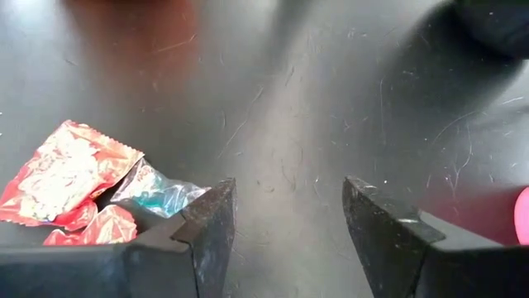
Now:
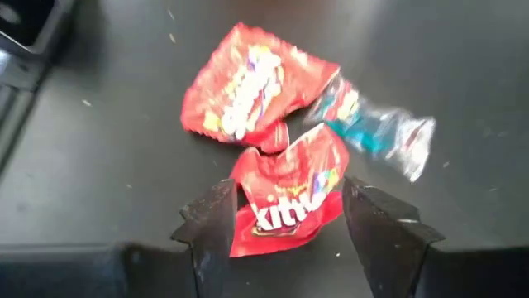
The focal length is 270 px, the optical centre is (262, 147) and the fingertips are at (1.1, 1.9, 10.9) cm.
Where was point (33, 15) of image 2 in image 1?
out of view
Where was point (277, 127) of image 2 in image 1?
[85, 207]
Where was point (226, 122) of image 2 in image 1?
[39, 209]
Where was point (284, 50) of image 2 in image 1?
[101, 143]
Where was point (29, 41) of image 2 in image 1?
out of view
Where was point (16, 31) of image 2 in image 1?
out of view
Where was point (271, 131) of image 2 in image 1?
[80, 211]
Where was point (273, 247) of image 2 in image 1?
out of view
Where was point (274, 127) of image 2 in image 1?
[83, 208]
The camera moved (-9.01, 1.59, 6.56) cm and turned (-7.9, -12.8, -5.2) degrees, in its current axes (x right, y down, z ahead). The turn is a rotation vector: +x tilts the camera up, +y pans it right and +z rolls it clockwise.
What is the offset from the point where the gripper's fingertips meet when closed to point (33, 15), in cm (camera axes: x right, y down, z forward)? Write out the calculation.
In image 1: out of view, so can't triangulate
Depth by eye ≈ 14.8 cm
Right of the camera ≈ -12.7 cm
Down from the camera ≈ -7.3 cm
Offset = (right, down, depth) - fingertips = (-12.7, -7.3, 14.8) - (1.1, 1.9, 10.9) = (-13.8, -9.2, 3.9) cm
Between the fingers? no
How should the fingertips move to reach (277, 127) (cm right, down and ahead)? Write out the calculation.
In image 1: (85, 207)
Lens distortion: small
Without the rotation = (85, 207) rotated by (7.9, 12.8, 5.2) degrees = (161, 153)
Disparity in x = 161 - 277 = -116 px
Pixels from centre = 161 - 262 = -101 px
Depth = (focal length × move right - pixels from centre × move ahead) / disparity = (270 × (-9.01) - (-101) × 6.56) / (-116) = (-2432.7 - (-662.56)) / (-116) = -1770.14 / (-116) = 15.3 cm
Right of the camera = (x - centre x) × depth / focal length = (277 - 262) × 15.3 / 270 = 0.8 cm
Down from the camera = (y - centre y) × depth / focal length = (127 - 147) × 15.3 / 270 = -1.1 cm
Offset = (right, down, depth) - fingertips = (0.8, -1.1, 15.3) - (1.1, 1.9, 10.9) = (-0.3, -3.0, 4.4) cm
Between the fingers? no
